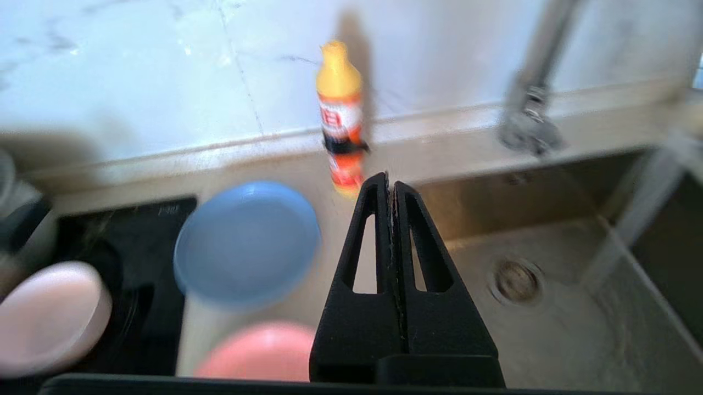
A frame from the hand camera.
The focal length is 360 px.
In this photo, of the dish-soap bottle and the drain, the more distant one is the drain.
A gripper closing on the drain needs an opening of about 9cm.
The width of the dish-soap bottle is 6cm.
